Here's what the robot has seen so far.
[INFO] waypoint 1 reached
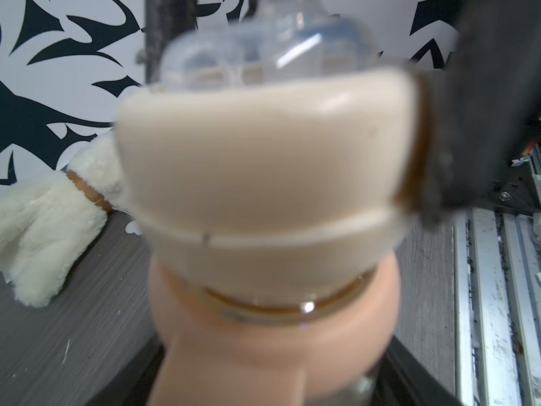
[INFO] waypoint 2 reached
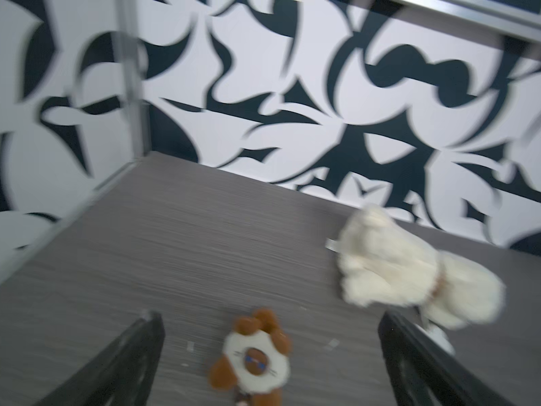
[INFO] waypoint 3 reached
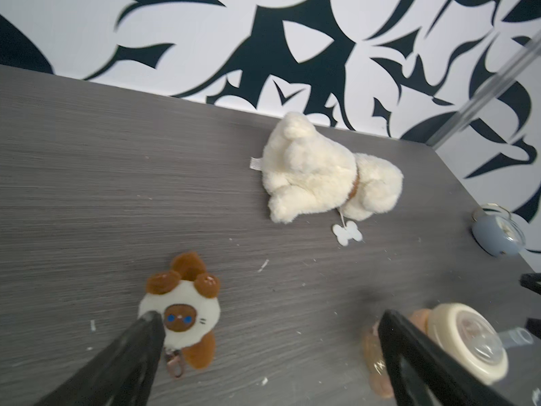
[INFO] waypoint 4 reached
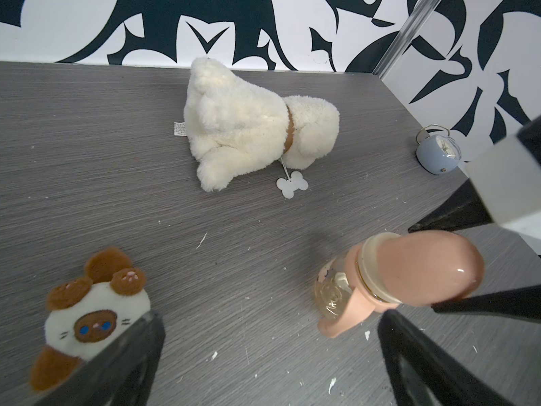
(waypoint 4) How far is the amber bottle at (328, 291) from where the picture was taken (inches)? I'd say 10.1 inches.
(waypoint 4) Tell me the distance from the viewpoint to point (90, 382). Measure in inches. The camera is 2.7 inches from point (90, 382).
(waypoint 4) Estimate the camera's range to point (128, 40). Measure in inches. About 15.5 inches.
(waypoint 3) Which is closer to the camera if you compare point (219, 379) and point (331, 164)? Point (219, 379) is the nearer one.
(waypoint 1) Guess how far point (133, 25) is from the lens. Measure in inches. Its depth is about 23.1 inches.
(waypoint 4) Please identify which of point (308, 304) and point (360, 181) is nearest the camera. Point (308, 304), by the look of it.
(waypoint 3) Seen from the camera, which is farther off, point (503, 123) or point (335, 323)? Point (503, 123).
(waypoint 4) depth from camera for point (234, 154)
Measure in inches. About 12.0 inches from the camera.
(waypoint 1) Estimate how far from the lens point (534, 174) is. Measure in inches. Close to 11.5 inches.
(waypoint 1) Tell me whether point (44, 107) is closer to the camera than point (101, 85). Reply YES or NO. YES
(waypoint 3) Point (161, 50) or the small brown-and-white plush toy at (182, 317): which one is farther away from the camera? The farther one is point (161, 50).
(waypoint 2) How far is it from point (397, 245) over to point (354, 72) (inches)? The distance is about 13.4 inches.
